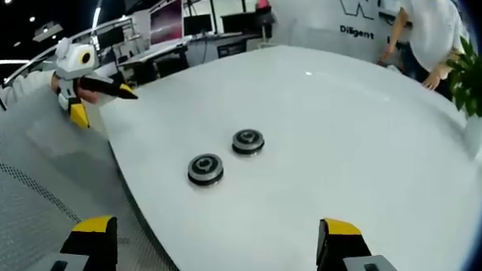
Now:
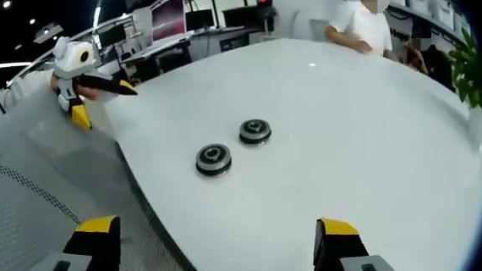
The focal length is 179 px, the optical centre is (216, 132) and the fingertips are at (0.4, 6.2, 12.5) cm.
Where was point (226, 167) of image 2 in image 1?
[218, 177]
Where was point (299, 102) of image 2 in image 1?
[294, 112]
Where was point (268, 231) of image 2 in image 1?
[260, 240]
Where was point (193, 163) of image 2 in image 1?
[185, 172]
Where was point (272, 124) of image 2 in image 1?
[265, 134]
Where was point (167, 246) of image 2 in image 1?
[158, 252]
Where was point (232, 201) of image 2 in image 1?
[223, 212]
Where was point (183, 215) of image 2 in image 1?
[174, 224]
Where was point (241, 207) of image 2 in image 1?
[232, 217]
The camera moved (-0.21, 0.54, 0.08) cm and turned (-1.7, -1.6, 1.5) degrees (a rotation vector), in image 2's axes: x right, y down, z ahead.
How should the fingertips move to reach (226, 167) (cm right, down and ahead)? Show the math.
Match in image 1: (218, 177)
Lens distortion: small
Corrected for the turn = (218, 177) rotated by (1.7, 1.6, -1.5) degrees = (224, 171)
Disparity in y = 171 − 167 = 4 px, too small to triangulate
Depth by eye ≈ 20.2 cm
Right of the camera = (x − centre x) × depth ÷ focal length = (226 − 216) × 20.2 ÷ 179 = 1.1 cm
Down from the camera = (y − centre y) × depth ÷ focal length = (167 − 132) × 20.2 ÷ 179 = 3.9 cm
From the fingertips = (right, down, depth) − fingertips = (1.1, 3.9, 20.2) − (0.4, 6.2, 12.5) = (0.7, -2.3, 7.7) cm
Between the fingers? no
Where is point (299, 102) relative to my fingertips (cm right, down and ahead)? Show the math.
Match in image 1: (294, 112)
Lens distortion: small
Corrected for the turn = (294, 112) rotated by (1.7, 1.6, -1.5) degrees = (300, 104)
Disparity in y = 104 − 102 = 2 px, too small to triangulate
Depth by eye ≈ 31.0 cm
Right of the camera ≈ 15.9 cm
Down from the camera ≈ -5.6 cm
From the fingertips = (right, down, depth) − fingertips = (15.9, -5.6, 31.0) − (0.4, 6.2, 12.5) = (15.5, -11.8, 18.5) cm
Between the fingers? no
